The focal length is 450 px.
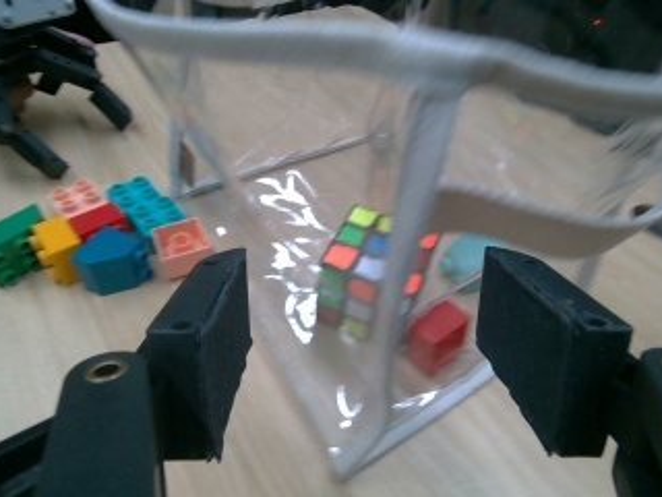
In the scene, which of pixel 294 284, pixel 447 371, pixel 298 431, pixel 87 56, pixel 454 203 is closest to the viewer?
pixel 454 203

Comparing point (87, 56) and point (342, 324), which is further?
point (87, 56)

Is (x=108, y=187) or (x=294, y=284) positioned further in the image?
(x=108, y=187)

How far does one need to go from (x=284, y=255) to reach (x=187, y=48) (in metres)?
0.21

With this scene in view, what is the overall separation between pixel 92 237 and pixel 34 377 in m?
0.09

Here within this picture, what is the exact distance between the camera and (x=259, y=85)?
500mm

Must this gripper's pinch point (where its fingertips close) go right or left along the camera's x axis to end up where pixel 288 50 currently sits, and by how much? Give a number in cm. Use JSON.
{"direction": "left", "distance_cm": 1.8}

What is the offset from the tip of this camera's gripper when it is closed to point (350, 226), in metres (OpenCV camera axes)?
(0.004, -0.020, 0.157)

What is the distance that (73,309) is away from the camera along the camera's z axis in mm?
280

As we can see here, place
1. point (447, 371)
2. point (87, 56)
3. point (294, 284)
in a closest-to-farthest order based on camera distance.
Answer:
point (447, 371) < point (294, 284) < point (87, 56)

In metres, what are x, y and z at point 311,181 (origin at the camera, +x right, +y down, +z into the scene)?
(-0.017, -0.058, 0.390)

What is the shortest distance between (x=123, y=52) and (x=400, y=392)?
0.51 metres

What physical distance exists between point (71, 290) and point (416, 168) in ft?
0.88

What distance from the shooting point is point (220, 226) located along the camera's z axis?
1.118ft

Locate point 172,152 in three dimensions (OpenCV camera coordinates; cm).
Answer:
(-11.4, -6.9, 32.3)

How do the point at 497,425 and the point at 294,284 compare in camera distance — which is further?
the point at 294,284

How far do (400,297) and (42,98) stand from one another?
0.48 meters

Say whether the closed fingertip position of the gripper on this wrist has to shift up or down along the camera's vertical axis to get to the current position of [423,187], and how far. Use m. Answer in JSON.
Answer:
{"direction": "up", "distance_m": 0.021}

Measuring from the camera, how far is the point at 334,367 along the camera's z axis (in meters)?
0.27

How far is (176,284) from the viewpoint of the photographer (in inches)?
11.83

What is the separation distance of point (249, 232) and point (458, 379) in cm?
17.9

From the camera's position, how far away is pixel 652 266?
35.4 cm

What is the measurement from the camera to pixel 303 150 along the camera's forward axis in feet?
1.38

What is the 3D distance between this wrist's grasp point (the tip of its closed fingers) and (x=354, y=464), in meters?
0.15

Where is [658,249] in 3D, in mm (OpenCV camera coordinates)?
(268, 1, 369)

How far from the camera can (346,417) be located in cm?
24.7

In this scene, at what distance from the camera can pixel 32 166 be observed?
1.221 ft
